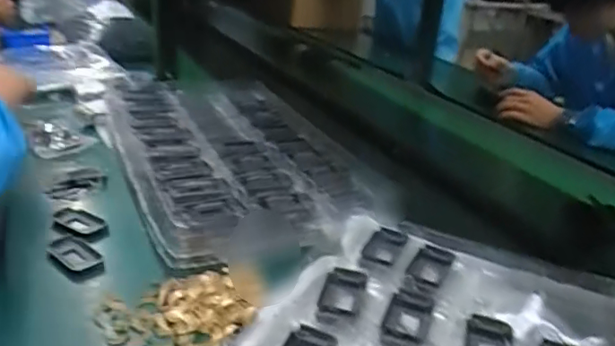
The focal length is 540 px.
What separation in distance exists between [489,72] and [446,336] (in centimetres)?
98.8

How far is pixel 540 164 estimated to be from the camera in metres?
1.139

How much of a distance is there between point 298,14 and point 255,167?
154.6 centimetres

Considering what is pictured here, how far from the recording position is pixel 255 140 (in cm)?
85.0

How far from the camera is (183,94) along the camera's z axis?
3.332 feet

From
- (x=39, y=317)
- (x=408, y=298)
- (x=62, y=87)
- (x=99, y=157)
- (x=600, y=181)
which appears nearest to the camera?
(x=408, y=298)

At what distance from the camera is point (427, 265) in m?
0.525

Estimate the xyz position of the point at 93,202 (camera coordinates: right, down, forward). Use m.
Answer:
(-0.296, 0.040, 0.747)

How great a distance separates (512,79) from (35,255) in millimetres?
1104

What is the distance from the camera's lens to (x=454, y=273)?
0.517m

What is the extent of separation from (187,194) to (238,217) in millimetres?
89

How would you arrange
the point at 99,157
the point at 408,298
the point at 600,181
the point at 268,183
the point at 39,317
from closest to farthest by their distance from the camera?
the point at 408,298 < the point at 39,317 < the point at 268,183 < the point at 99,157 < the point at 600,181

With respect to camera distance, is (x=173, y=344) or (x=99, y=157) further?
(x=99, y=157)

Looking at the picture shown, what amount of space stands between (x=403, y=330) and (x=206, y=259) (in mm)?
244

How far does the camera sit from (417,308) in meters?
0.462

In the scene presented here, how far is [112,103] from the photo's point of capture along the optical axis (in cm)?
102.4

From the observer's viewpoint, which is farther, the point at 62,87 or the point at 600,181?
the point at 62,87

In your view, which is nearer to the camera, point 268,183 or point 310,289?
point 310,289

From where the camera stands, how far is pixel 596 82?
1330 mm

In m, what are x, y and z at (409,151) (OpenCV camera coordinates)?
(0.204, -0.044, 1.083)

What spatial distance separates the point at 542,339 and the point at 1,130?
22.21 inches

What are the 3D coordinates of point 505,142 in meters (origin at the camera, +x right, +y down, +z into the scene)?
(0.430, -0.065, 1.173)

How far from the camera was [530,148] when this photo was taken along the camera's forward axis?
1.156 meters
